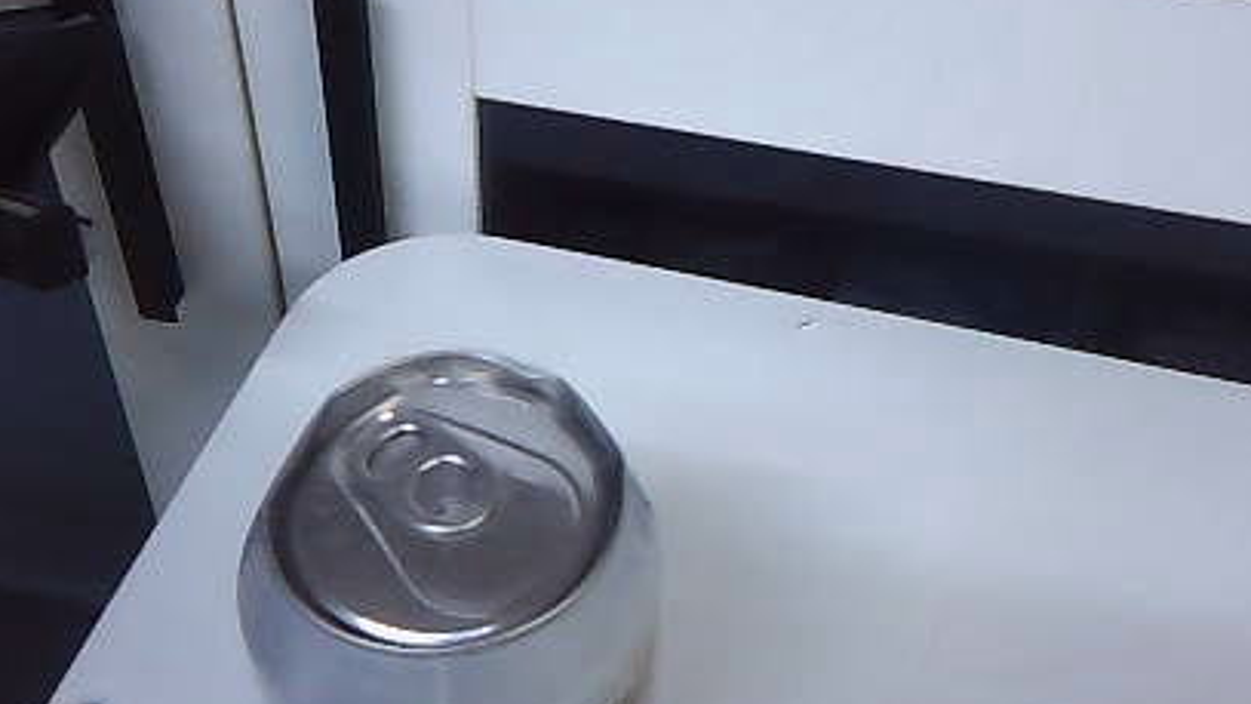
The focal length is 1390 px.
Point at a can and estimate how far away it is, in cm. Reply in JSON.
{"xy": [450, 557], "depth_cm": 19.9}
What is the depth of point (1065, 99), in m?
0.370
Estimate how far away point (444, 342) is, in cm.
38.8
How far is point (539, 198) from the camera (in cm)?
42.6
